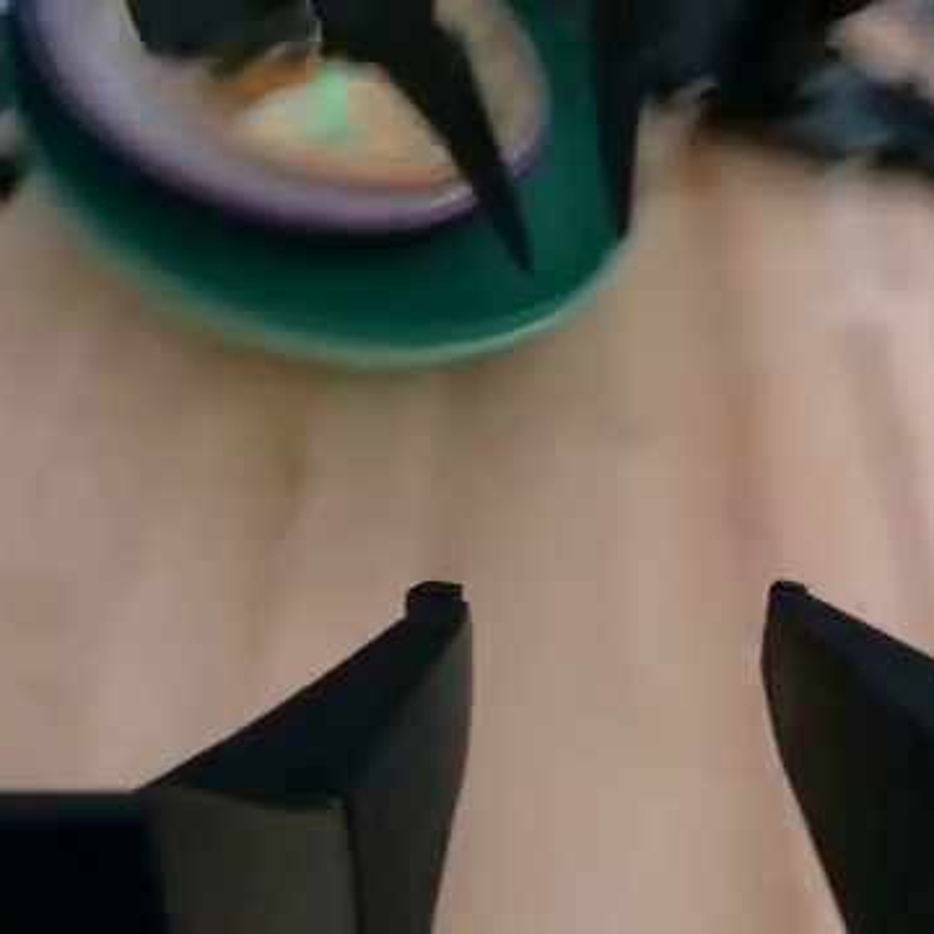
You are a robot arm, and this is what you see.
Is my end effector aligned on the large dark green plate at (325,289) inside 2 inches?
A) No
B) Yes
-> A
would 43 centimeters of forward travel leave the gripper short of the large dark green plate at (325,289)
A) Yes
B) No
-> B
